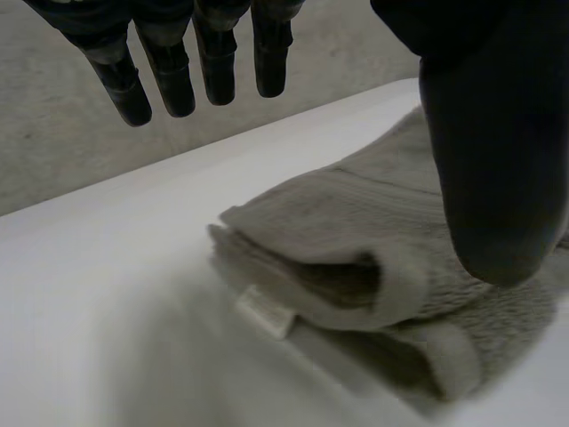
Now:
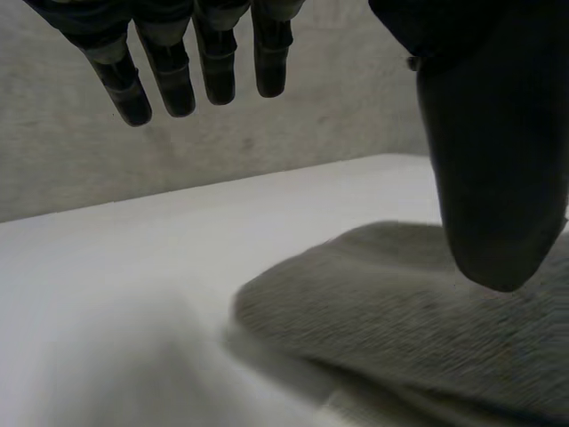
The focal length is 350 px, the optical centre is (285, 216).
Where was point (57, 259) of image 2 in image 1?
[114, 220]
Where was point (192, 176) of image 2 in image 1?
[215, 130]
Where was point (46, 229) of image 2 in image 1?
[93, 198]
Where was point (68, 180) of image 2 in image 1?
[100, 150]
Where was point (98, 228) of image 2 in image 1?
[141, 189]
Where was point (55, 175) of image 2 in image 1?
[87, 147]
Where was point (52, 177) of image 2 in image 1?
[84, 150]
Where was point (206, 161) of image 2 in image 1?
[226, 113]
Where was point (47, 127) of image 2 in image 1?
[70, 100]
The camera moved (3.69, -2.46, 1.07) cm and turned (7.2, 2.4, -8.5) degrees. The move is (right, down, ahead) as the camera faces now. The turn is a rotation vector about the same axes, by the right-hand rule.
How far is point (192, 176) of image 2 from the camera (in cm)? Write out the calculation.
Same point in image 1: (215, 130)
Lens distortion: small
Corrected for the turn = (215, 130) rotated by (-7.2, -2.4, 8.5) degrees = (212, 165)
Disparity in x = 212 - 192 = 20 px
Pixels from centre = 212 - 285 = -73 px
Depth = (focal length × move right - pixels from centre × move ahead) / disparity = (350 × 3.69 - (-73) × 1.07) / 20 = (1291.5 - (-78.11)) / 20 = 1369.61 / 20 = 68.5 cm
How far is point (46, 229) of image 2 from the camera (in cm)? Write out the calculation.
Same point in image 1: (93, 198)
Lens distortion: small
Corrected for the turn = (93, 198) rotated by (-7.2, -2.4, 8.5) degrees = (76, 212)
Disparity in x = 76 - 46 = 30 px
Pixels from centre = 76 - 285 = -209 px
Depth = (focal length × move right - pixels from centre × move ahead) / disparity = (350 × 3.69 - (-209) × 1.07) / 30 = (1291.5 - (-223.63)) / 30 = 1515.13 / 30 = 50.5 cm
